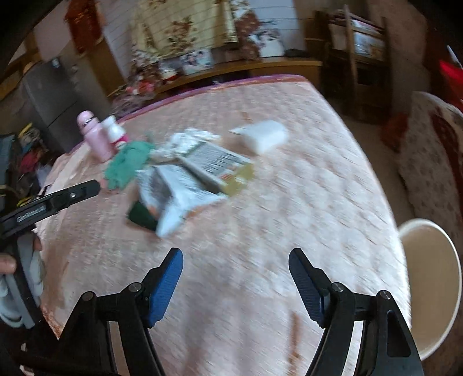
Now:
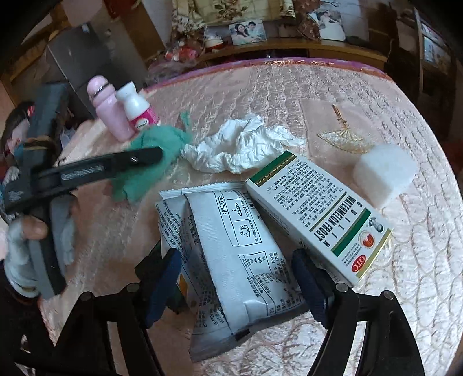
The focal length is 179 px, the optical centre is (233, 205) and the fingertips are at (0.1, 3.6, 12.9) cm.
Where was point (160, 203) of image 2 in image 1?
[141, 172]
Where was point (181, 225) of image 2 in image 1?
[152, 180]
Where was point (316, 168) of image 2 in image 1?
[214, 144]
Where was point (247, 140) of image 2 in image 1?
[183, 139]
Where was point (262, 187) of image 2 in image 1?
[188, 158]
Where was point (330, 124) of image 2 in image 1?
[238, 123]
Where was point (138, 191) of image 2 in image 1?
[125, 179]
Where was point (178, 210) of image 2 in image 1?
[150, 174]
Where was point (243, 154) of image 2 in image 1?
[181, 146]
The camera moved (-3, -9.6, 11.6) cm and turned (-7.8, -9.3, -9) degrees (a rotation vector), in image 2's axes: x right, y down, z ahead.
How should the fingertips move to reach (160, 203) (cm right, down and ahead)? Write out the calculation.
Same point in image 1: (141, 172)
Lens distortion: too large to triangulate
Depth by eye ~ 12.9 cm
Right of the camera ~ -5.5 cm
Down from the camera ~ -0.1 cm
Offset = (right, down, depth) - fingertips = (-5.5, -0.1, 12.9) - (0.1, 3.6, 12.9) = (-5.6, -3.7, 0.0) cm
Between the fingers? no
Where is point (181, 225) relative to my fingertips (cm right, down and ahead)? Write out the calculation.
Same point in image 1: (152, 180)
Lens distortion: too large to triangulate
Depth by eye ~ 11.7 cm
Right of the camera = (x - centre x) * depth / focal length = (181 - 233) * 11.7 / 179 = -3.4 cm
Down from the camera = (y - centre y) * depth / focal length = (225 - 205) * 11.7 / 179 = 1.3 cm
Offset = (right, down, depth) - fingertips = (-3.4, 1.3, 11.7) - (0.1, 3.6, 12.9) = (-3.5, -2.3, -1.2) cm
Between the fingers? no
